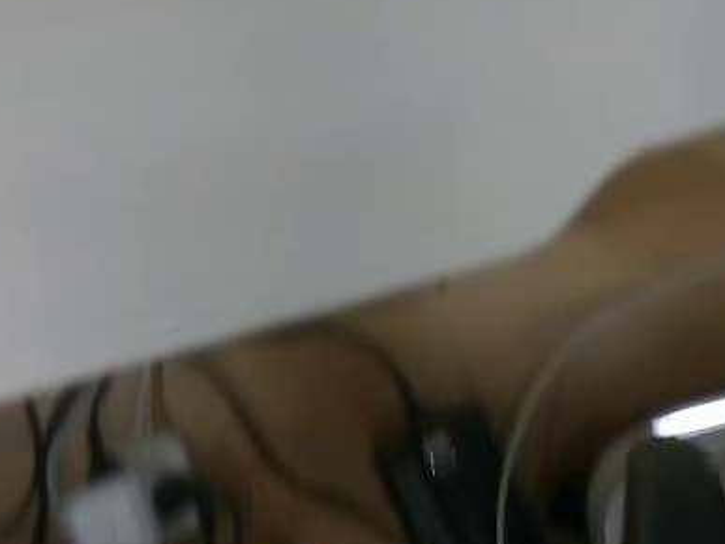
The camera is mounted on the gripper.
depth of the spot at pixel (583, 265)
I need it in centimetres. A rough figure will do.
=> It's about 100 centimetres away.
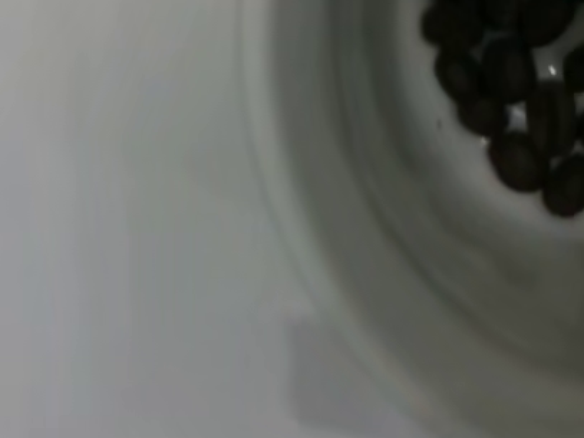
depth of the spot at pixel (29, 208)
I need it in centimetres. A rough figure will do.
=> It's about 23 centimetres away.
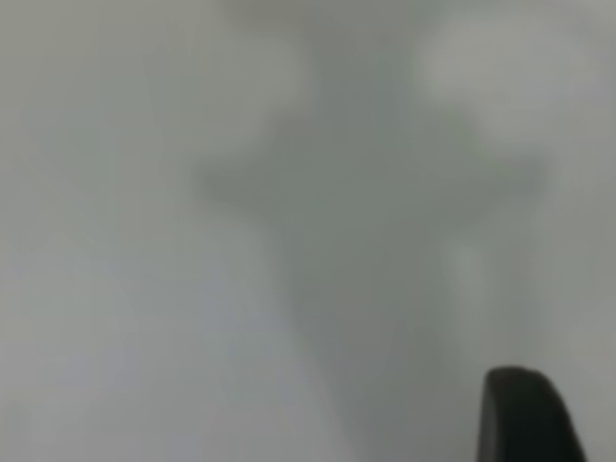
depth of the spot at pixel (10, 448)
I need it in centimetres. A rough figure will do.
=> It's about 53 centimetres away.
